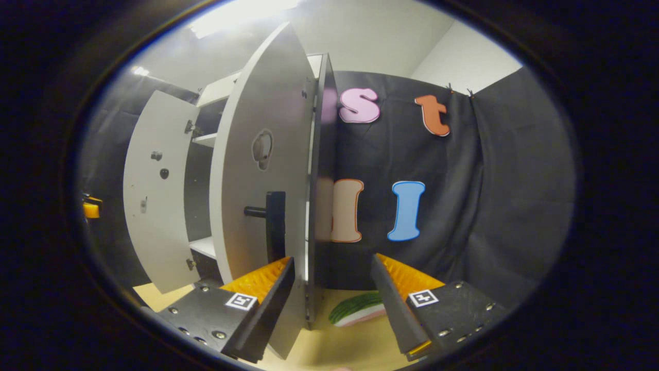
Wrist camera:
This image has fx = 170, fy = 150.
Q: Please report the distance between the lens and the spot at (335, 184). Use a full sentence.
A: In this image, the depth of the spot at (335, 184) is roughly 71.0 cm.
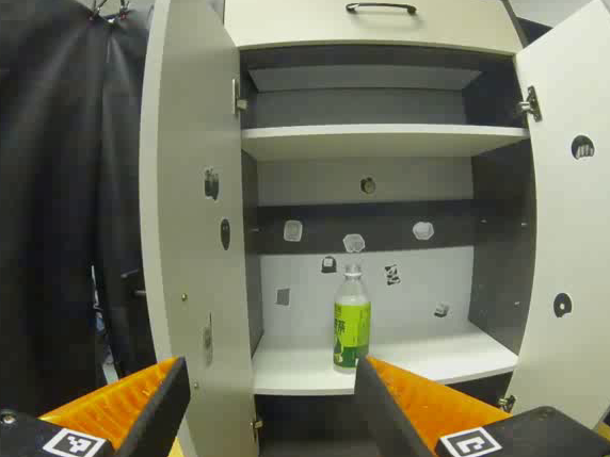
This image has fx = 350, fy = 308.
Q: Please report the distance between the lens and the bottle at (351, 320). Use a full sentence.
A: In this image, the depth of the bottle at (351, 320) is roughly 51.9 cm.
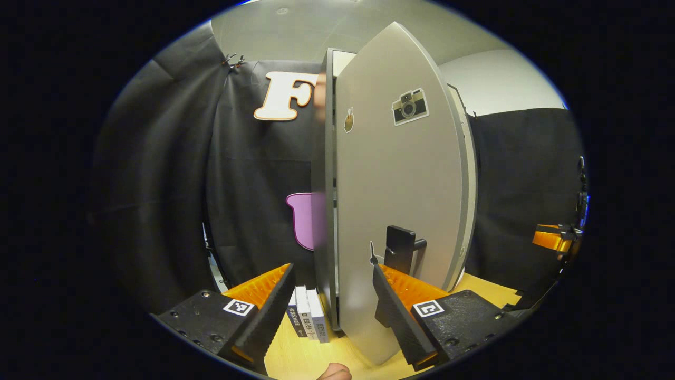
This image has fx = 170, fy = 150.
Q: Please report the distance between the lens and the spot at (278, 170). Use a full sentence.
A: In this image, the depth of the spot at (278, 170) is roughly 59.8 cm.
